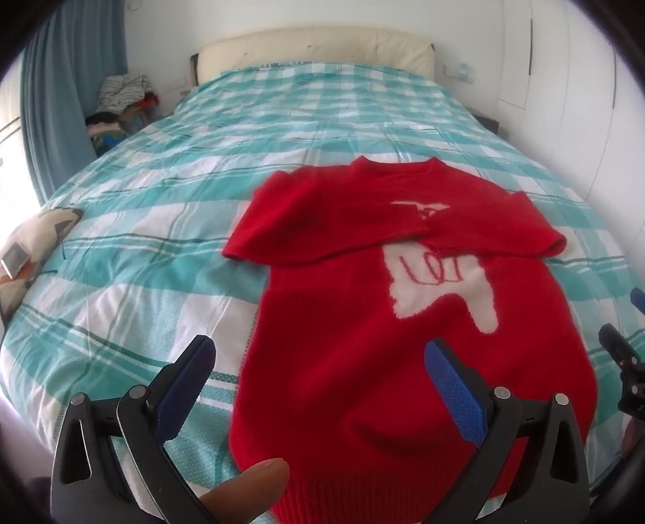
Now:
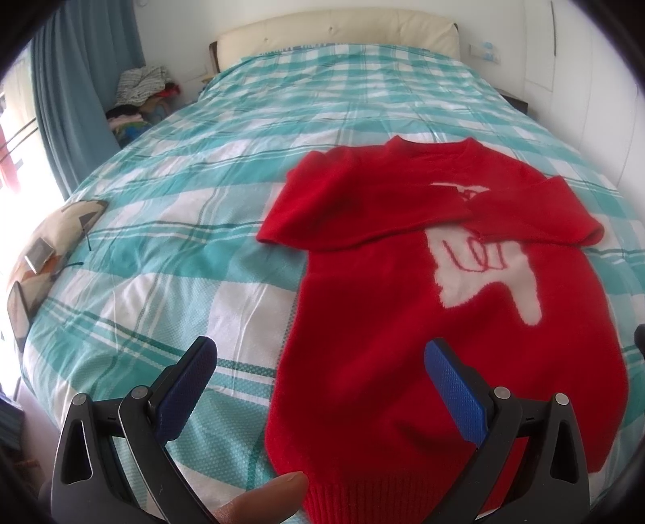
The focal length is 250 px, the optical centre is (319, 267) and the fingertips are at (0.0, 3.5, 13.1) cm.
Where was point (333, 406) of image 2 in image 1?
[293, 410]
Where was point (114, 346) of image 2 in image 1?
[87, 353]
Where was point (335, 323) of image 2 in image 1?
[293, 333]
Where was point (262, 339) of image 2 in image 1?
[226, 348]
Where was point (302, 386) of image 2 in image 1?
[262, 391]
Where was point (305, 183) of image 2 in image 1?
[269, 202]
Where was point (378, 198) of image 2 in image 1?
[339, 216]
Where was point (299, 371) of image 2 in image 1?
[261, 377]
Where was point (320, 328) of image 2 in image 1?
[279, 338]
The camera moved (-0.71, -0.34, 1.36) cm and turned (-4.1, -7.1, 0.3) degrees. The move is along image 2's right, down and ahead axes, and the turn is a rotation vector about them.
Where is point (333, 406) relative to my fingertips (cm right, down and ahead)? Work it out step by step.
Match in image 1: (293, 410)
Lens distortion: too large to triangulate
Depth: about 13.7 cm
Right of the camera: about 0.9 cm
Down from the camera: about 8.6 cm
Offset = (right, down, depth) - fingertips = (0.9, 8.6, 13.7) - (0.0, 3.5, 13.1) = (0.9, 5.1, 0.6) cm
Is that point where the fingertips would close? no
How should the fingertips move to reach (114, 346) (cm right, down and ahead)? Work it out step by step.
Match in image 1: (87, 353)
Lens distortion: too large to triangulate
Depth: about 18.1 cm
Right of the camera: about -21.1 cm
Down from the camera: about 8.1 cm
Offset = (right, down, depth) - fingertips = (-21.1, 8.1, 18.1) - (0.0, 3.5, 13.1) = (-21.1, 4.6, 5.0) cm
Is that point where the fingertips would close? no
